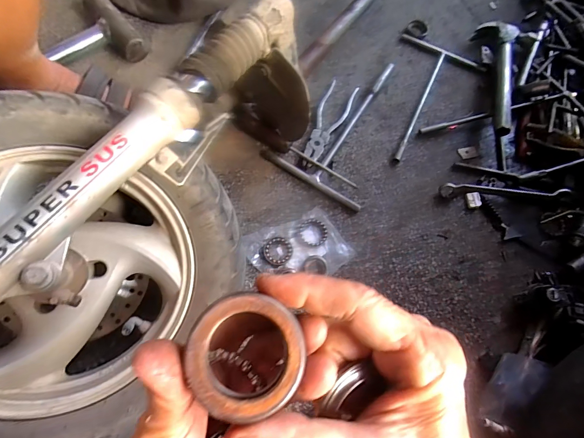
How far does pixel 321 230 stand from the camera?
522 mm

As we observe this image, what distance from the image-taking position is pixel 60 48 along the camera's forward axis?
1.756 feet

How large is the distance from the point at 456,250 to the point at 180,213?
42.6 centimetres

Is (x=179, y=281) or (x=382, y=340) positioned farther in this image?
(x=179, y=281)

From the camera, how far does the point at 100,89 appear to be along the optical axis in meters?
0.49

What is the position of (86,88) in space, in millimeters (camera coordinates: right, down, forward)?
(-293, -185, 476)

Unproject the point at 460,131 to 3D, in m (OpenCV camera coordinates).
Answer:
(0.310, -0.161, 0.612)

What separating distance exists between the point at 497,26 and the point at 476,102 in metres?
0.17

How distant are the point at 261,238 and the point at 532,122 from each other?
0.54m

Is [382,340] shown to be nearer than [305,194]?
Yes

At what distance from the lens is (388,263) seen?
0.52 metres

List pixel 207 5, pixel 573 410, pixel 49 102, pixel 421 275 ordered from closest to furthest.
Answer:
pixel 49 102 → pixel 573 410 → pixel 421 275 → pixel 207 5

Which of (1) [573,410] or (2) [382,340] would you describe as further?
(1) [573,410]

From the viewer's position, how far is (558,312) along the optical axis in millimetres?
488

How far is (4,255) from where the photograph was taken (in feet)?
0.87

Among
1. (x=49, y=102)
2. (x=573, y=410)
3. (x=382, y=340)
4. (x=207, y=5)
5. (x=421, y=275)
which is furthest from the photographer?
(x=207, y=5)

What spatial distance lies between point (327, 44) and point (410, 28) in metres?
0.26

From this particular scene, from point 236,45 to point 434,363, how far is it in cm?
36.6

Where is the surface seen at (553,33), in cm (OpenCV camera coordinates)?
(53.3, -37.8, 67.9)

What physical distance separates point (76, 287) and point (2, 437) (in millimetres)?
141

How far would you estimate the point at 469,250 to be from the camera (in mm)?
539

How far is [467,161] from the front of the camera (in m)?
0.59

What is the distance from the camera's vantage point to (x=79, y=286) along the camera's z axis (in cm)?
33.8
